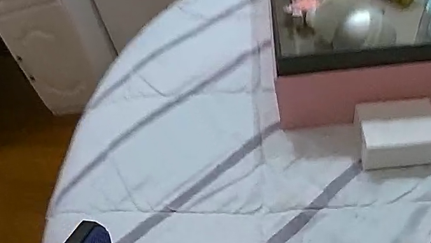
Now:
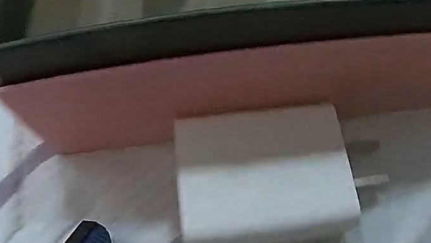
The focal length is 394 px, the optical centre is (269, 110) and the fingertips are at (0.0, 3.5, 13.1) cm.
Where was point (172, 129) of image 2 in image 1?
[354, 109]
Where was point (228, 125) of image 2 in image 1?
[382, 106]
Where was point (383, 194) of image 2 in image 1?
out of view
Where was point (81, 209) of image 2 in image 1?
[302, 151]
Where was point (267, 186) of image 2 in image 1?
[403, 128]
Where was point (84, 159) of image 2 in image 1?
[299, 130]
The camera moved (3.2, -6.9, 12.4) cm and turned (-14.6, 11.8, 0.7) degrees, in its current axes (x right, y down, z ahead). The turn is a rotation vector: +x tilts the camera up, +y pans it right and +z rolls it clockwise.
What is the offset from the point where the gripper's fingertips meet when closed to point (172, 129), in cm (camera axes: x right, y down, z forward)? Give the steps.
Match in image 1: (354, 109)
Lens distortion: small
Without the rotation = (354, 109) rotated by (14.6, -11.8, -0.7) degrees = (272, 7)
Shift in y = 7 − 129 = -122 px
Pixels from centre = 7 − 110 = -103 px
Depth = (focal length × move down − pixels from centre × move ahead) ÷ shift = (394 × (-6.9) − (-103) × 12.4) ÷ (-122) = (-2718.6 − (-1277.2)) ÷ (-122) = -1441.4 ÷ (-122) = 11.8 cm
Right of the camera = (x − centre x) × depth ÷ focal length = (172 − 269) × 11.8 ÷ 394 = -2.9 cm
Down from the camera = (y − centre y) × depth ÷ focal length = (129 − 110) × 11.8 ÷ 394 = 0.6 cm
Offset = (right, down, depth) − fingertips = (-2.9, 0.6, 11.8) − (0.0, 3.5, 13.1) = (-2.9, -2.9, -1.3) cm
If I closed now, would that point be between the fingertips? no
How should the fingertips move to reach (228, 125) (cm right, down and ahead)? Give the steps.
Match in image 1: (382, 106)
Lens distortion: small
Without the rotation = (382, 106) rotated by (14.6, -11.8, -0.7) degrees = (299, 4)
Shift in y = 4 − 125 = -121 px
Pixels from centre = 4 − 110 = -106 px
Depth = (focal length × move down − pixels from centre × move ahead) ÷ shift = (394 × (-6.9) − (-106) × 12.4) ÷ (-121) = (-2718.6 − (-1314.4)) ÷ (-121) = -1404.2 ÷ (-121) = 11.6 cm
Right of the camera = (x − centre x) × depth ÷ focal length = (228 − 269) × 11.6 ÷ 394 = -1.2 cm
Down from the camera = (y − centre y) × depth ÷ focal length = (125 − 110) × 11.6 ÷ 394 = 0.4 cm
Offset = (right, down, depth) − fingertips = (-1.2, 0.4, 11.6) − (0.0, 3.5, 13.1) = (-1.2, -3.1, -1.5) cm
If I closed now, would that point be between the fingertips? no
